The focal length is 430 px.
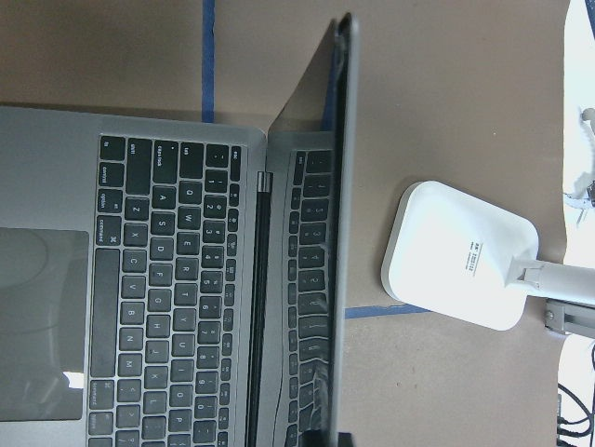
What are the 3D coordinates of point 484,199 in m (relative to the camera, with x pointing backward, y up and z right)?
(-0.460, 0.028, 0.199)

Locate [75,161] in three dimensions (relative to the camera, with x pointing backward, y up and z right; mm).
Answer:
(-320, 48, -165)

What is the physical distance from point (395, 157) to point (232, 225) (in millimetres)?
174

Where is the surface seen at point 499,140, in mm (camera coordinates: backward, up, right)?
(-465, 92, 217)

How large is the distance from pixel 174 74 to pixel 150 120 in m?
0.044

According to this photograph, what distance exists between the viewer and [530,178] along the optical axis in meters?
0.481

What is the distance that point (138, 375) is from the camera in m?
0.336

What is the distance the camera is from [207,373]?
13.89 inches

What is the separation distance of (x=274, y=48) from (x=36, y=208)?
22.9 centimetres

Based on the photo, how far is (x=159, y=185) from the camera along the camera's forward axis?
34.0cm

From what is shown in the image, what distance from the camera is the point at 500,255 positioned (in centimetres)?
44.5

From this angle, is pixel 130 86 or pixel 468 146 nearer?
pixel 130 86

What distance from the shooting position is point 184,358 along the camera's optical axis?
0.347 metres

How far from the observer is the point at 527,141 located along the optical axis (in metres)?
0.479

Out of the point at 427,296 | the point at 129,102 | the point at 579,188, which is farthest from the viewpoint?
the point at 579,188

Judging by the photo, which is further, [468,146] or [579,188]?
[579,188]

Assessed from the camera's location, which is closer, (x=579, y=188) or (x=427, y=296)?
(x=427, y=296)

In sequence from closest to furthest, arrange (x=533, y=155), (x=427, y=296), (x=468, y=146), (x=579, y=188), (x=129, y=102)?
(x=129, y=102), (x=427, y=296), (x=468, y=146), (x=533, y=155), (x=579, y=188)

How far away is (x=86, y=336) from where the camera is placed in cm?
32.4

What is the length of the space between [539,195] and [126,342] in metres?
0.449

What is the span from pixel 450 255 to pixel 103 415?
1.095ft

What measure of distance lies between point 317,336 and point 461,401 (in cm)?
38.1

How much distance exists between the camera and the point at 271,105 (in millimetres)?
375
